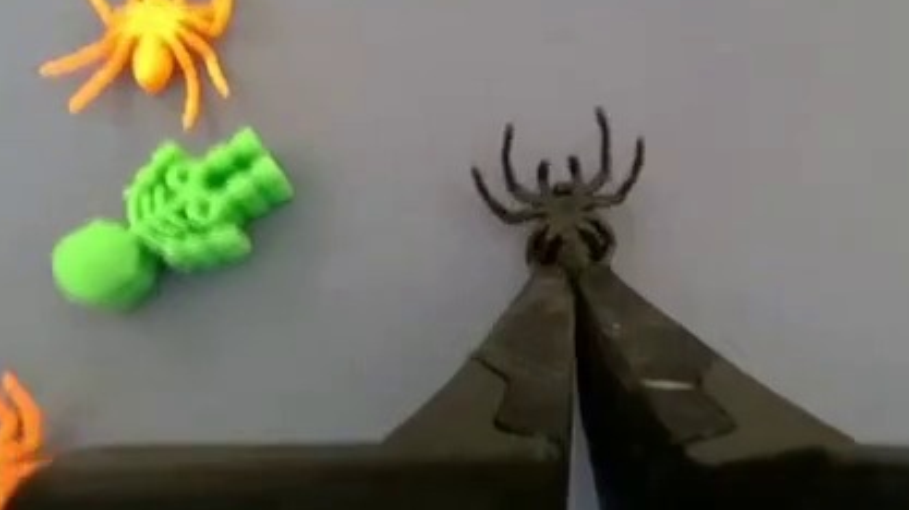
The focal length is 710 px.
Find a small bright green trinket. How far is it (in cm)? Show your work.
Pixel: (192, 199)
Opposite edges: (89, 306), (261, 146)
Apparent size = sqrt((261 - 89)^2 + (306 - 146)^2) = 235 px
Physical size ≈ 3.4 cm
Distance = focal length * physical size / apparent size = 710 * 3.4 / 235 = 10.3 cm
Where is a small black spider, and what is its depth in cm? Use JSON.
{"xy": [572, 243], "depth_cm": 11.1}
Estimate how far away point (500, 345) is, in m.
0.078
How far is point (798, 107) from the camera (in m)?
0.126
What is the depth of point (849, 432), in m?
0.110
